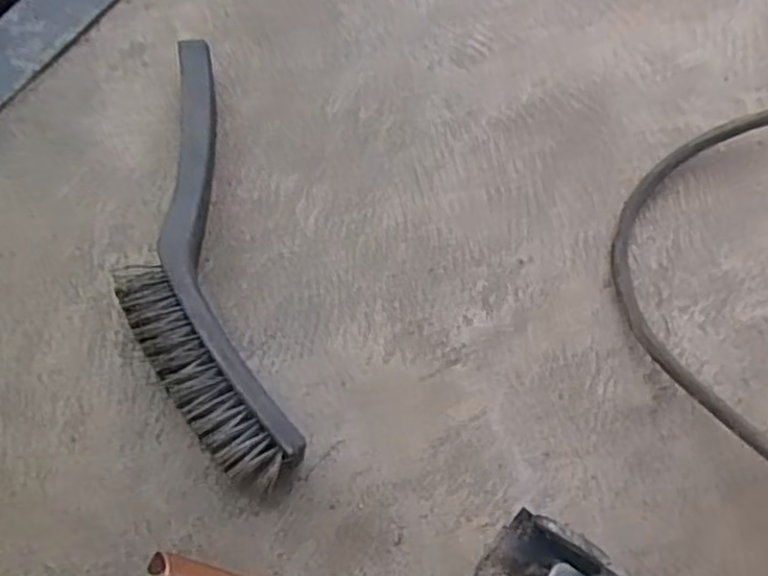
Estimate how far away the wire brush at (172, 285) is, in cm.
41.5
